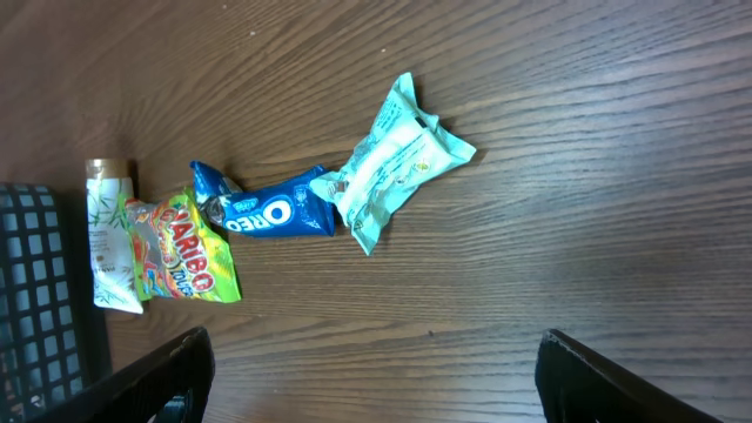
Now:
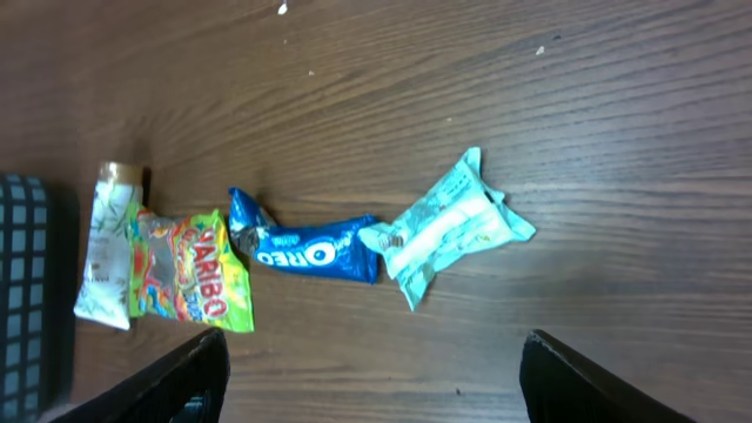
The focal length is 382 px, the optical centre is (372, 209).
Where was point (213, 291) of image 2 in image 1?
[198, 266]
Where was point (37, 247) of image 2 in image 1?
[53, 248]
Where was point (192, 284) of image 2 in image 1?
[177, 262]
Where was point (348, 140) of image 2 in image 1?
[294, 94]
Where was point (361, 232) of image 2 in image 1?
[311, 183]
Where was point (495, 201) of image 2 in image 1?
[428, 125]
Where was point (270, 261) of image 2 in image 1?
[238, 228]
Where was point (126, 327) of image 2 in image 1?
[140, 311]
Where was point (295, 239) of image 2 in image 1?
[253, 201]
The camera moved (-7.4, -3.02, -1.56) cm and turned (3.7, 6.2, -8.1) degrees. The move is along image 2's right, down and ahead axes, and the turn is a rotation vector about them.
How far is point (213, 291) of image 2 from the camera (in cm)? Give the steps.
Same point in image 1: (198, 266)
Lens distortion: small
Corrected for the turn = (198, 266) rotated by (-3.7, -6.2, 8.1) degrees = (135, 266)
Shift in x = 135 - 213 = -78 px
Pixels from centre = 135 - 372 = -237 px
Depth = (focal length × move right - pixels from centre × move ahead) / shift = (382 × (-7.4) - (-237) × (-1.56)) / (-78) = (-2826.8 - 369.72) / (-78) = -3196.52 / (-78) = 41.0 cm
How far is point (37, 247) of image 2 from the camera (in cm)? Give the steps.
Same point in image 1: (53, 248)
Lens distortion: small
Corrected for the turn = (53, 248) rotated by (-3.7, -6.2, 8.1) degrees = (-31, 225)
Shift in x = -31 - 37 = -68 px
Pixels from centre = -31 - 372 = -403 px
Depth = (focal length × move right - pixels from centre × move ahead) / shift = (382 × (-7.4) - (-403) × (-1.56)) / (-68) = (-2826.8 - 628.68) / (-68) = -3455.48 / (-68) = 50.8 cm
